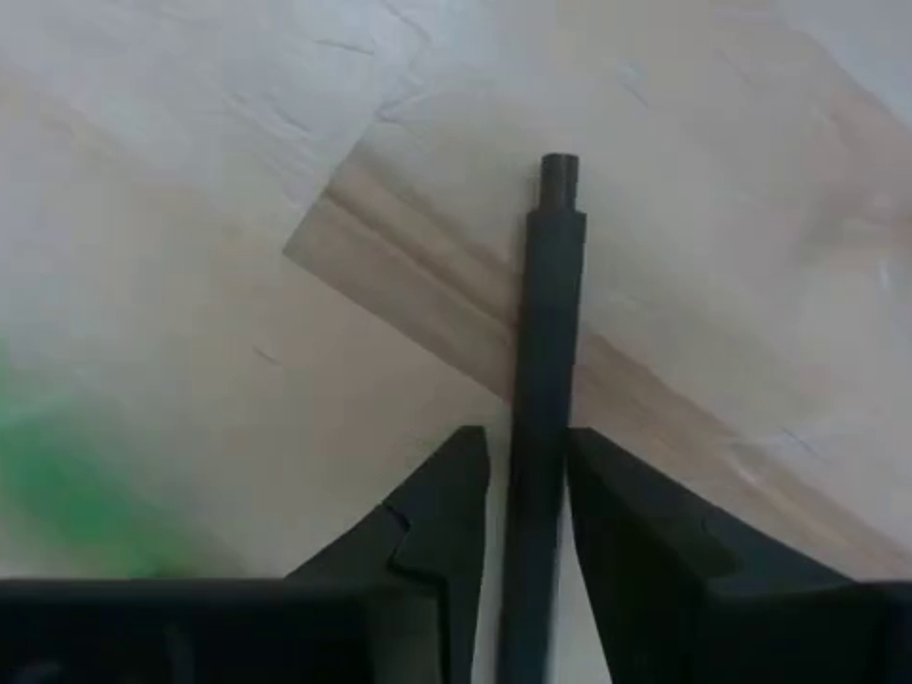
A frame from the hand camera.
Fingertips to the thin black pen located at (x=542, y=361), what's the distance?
0.7 inches
